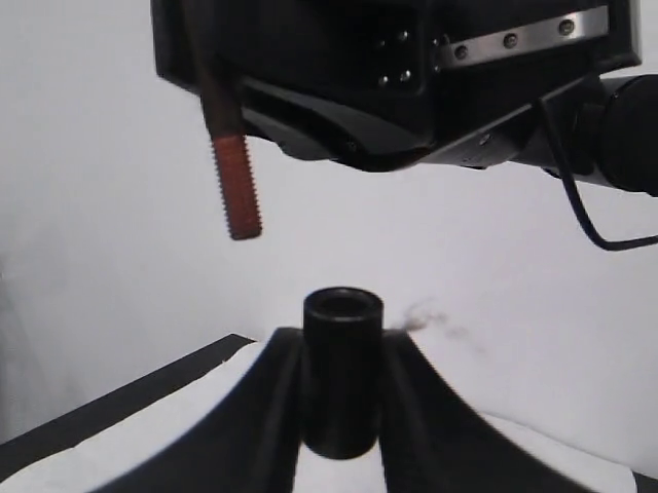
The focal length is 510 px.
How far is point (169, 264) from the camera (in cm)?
93.8
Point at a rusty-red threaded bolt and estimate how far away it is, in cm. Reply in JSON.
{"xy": [235, 185], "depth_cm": 13.0}
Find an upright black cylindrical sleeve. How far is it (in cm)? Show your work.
Pixel: (343, 407)
Edge pixels: (342, 287), (342, 459)
Size in pixels = 459 - 287 = 172 px
Physical size ~ 3.6 cm
Depth = focal length * physical size / size in pixels = 510 * 3.6 / 172 = 10.7 cm
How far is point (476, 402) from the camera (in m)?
0.73
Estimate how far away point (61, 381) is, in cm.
119.1
